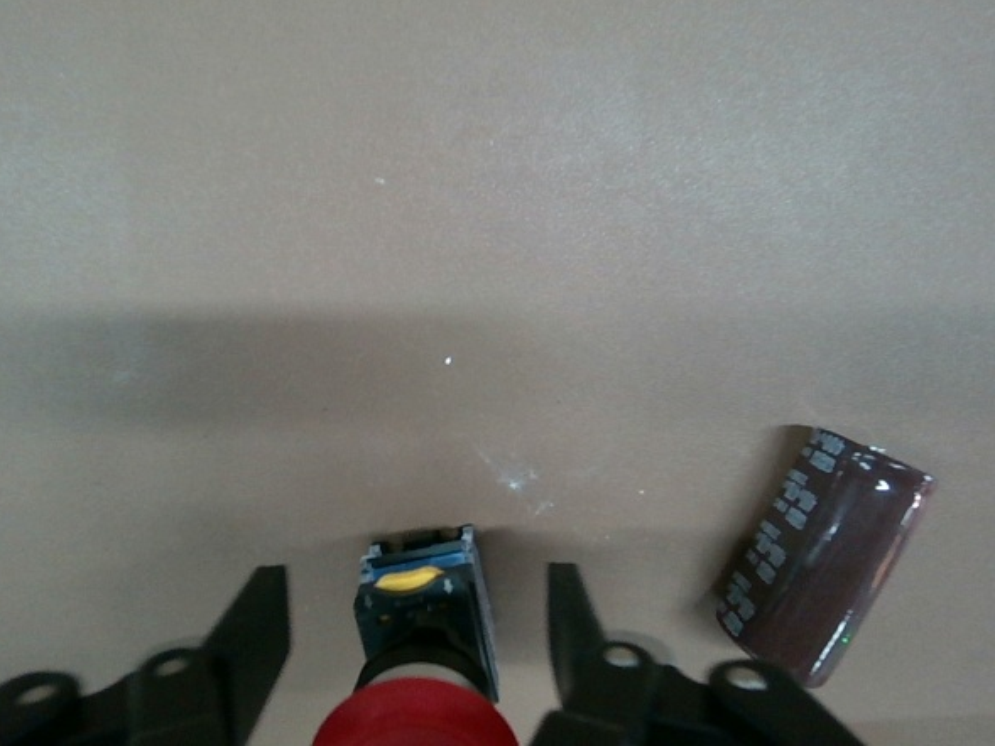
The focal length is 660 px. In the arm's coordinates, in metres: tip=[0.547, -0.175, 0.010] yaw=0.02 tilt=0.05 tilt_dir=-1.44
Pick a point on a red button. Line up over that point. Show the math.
Red button: at (413, 716)
Where the gripper would land: (418, 595)
Error right in the picture ≈ 0.003 m
Error up in the picture ≈ 0.009 m, ignoring height (the point only appears below the landing spot because of the viewpoint)
Picture right, in the arm's axes = (cos(yaw), sin(yaw)) = (cos(0.02), sin(0.02)) = (1.000, 0.020)
Picture up, in the arm's axes = (-sin(yaw), cos(yaw)) = (-0.020, 1.000)
Move = error right × picture right + error up × picture up = 0.003 × (1.000, 0.020) + 0.009 × (-0.020, 1.000) = (0.003, 0.009) m
Target = tip + move = (0.547, -0.175) + (0.003, 0.009) = (0.550, -0.166) m
Distance to move = √(0.003² + 0.009²) = 0.009 m
Already lined up (within 0.02 m)? 0.009 < 0.02, so yes
